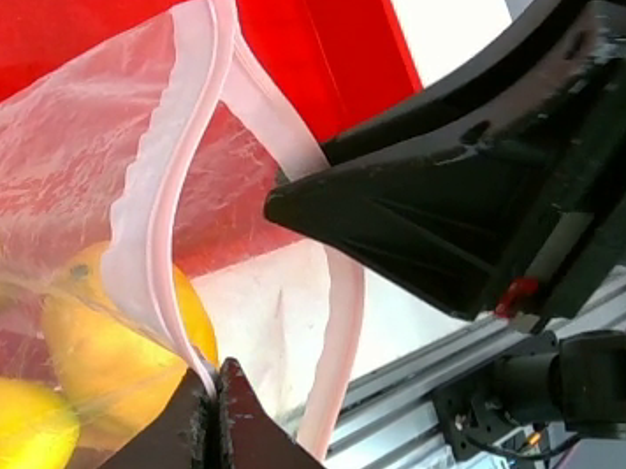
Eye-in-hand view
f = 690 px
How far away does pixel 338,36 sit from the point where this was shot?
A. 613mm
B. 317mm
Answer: A
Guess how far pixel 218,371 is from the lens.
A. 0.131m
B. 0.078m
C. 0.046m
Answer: A
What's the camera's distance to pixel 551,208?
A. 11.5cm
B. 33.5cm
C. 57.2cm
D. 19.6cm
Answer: D
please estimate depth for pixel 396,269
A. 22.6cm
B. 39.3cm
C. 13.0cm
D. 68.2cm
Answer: A
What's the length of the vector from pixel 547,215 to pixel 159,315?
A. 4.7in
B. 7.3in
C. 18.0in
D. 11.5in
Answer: A
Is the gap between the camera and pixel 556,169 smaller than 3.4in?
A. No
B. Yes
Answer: A
